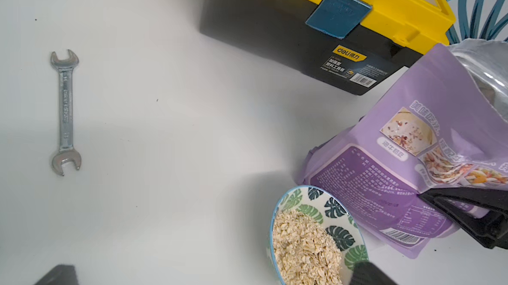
> The leaf-patterned breakfast bowl at x=308, y=199 is where the steel wrench at x=65, y=154 has to end up. Which way does it move, left or right?
Right
> Which horizontal direction does the lilac pouch at x=431, y=138 take toward the steel wrench at x=65, y=154 in this image, right or left?
Left
> If someone slid the leaf-patterned breakfast bowl at x=308, y=199 over to the steel wrench at x=65, y=154, would it travel up or down in the frame?
Up
> When the lilac pouch at x=431, y=138 is moved to the leaf-patterned breakfast bowl at x=308, y=199, is the motion up or down in the image?
Down
